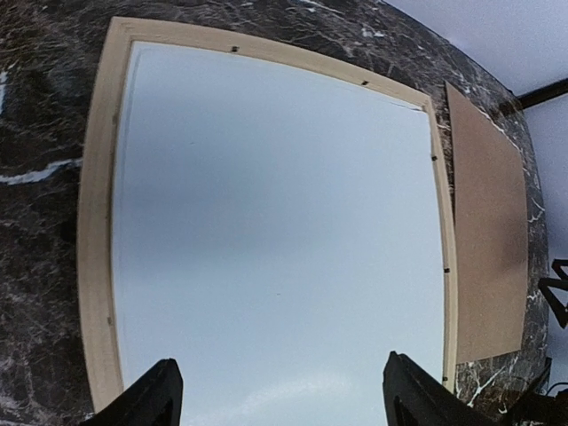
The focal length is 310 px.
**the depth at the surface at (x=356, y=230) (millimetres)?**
I'd estimate 246 millimetres.

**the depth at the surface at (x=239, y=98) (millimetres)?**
I'd estimate 218 millimetres.

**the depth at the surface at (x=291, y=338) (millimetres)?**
I'd estimate 207 millimetres.

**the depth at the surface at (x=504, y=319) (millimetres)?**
I'd estimate 381 millimetres.

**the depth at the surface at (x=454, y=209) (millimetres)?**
I'd estimate 342 millimetres.

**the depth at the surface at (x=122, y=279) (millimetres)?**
I'd estimate 166 millimetres.

